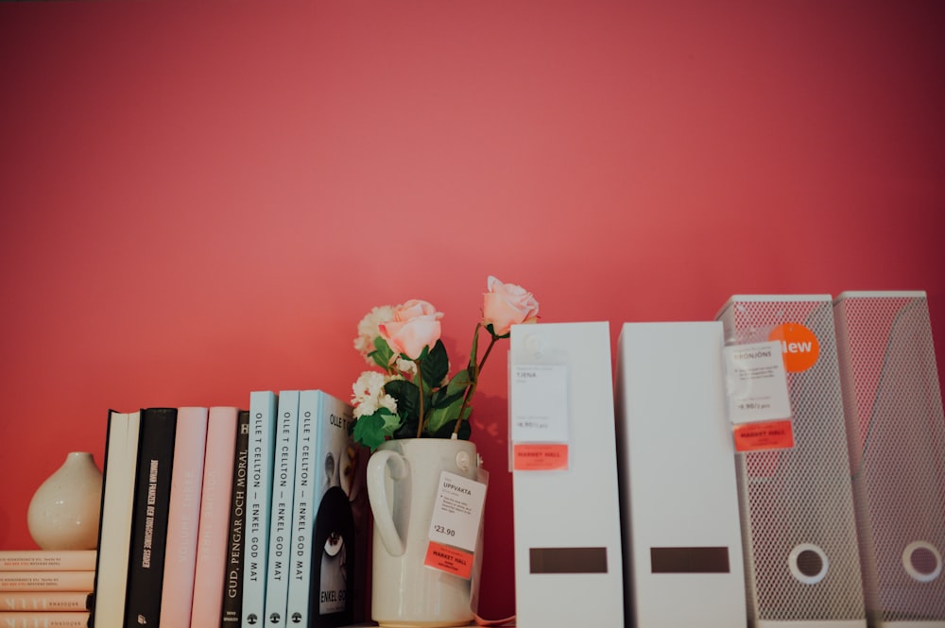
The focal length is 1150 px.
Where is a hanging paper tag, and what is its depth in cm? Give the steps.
Location: (455, 524)
Edge pixels: (448, 572), (462, 476)
Size in pixels = √((462 − 448)² + (572 − 476)²) = 97 px
Actual size ≈ 9.7 cm
Depth = focal length × actual size ÷ size in pixels = 1150 × 9.7 ÷ 97 = 115.0 cm
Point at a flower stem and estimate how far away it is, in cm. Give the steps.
Location: (473, 379)
Edge pixels: (455, 434), (489, 333)
Size in pixels = √((489 − 455)² + (434 − 333)²) = 107 px
Actual size ≈ 11.4 cm
Depth = focal length × actual size ÷ size in pixels = 1150 × 11.4 ÷ 107 = 122.5 cm
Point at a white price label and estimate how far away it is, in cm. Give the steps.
Location: (540, 403)
Edge pixels: (539, 442), (540, 364)
Size in pixels = √((540 − 539)² + (442 − 364)²) = 78 px
Actual size ≈ 7.2 cm
Depth = focal length × actual size ÷ size in pixels = 1150 × 7.2 ÷ 78 = 106.2 cm
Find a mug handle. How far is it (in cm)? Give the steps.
Location: (382, 496)
Edge pixels: (383, 449), (391, 555)
Size in pixels = √((391 − 383)² + (555 − 449)²) = 106 px
Actual size ≈ 10.4 cm
Depth = focal length × actual size ÷ size in pixels = 1150 × 10.4 ÷ 106 = 112.8 cm
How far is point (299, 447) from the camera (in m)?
1.154
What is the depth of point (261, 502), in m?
1.143
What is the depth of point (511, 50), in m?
1.473
